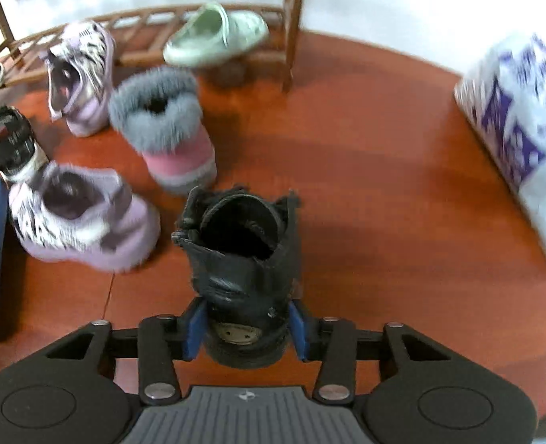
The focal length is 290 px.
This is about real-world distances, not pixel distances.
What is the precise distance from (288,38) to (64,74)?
0.937 feet

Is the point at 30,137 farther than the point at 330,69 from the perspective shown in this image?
No

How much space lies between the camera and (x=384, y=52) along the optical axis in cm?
52.7

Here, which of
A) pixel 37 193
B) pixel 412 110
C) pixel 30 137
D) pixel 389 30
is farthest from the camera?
pixel 389 30

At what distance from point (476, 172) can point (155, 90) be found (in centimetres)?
45.7

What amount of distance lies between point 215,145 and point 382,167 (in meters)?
0.21

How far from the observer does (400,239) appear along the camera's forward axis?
311 mm

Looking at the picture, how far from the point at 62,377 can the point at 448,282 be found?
351mm

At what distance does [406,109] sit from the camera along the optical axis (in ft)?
1.42

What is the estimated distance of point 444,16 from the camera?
419 millimetres

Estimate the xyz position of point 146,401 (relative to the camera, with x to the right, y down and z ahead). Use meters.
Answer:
(-0.025, 0.036, 0.048)

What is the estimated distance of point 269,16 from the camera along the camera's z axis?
0.46 m

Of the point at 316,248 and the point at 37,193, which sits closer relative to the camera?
the point at 37,193

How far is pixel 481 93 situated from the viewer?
0.35 meters

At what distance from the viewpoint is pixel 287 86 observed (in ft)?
1.27

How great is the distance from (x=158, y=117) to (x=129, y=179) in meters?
0.11

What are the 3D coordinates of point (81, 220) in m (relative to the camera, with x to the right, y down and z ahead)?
(-0.150, -0.003, 0.201)

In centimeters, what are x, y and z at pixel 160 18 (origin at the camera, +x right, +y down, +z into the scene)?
(-22.3, -43.0, 48.3)

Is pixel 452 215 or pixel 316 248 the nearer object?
pixel 316 248

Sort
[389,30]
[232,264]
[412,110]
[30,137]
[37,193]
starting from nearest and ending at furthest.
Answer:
[232,264] < [37,193] < [30,137] < [412,110] < [389,30]

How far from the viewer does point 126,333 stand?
0.08 meters

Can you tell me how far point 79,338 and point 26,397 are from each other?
0.105ft

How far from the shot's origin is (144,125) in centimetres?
22.9
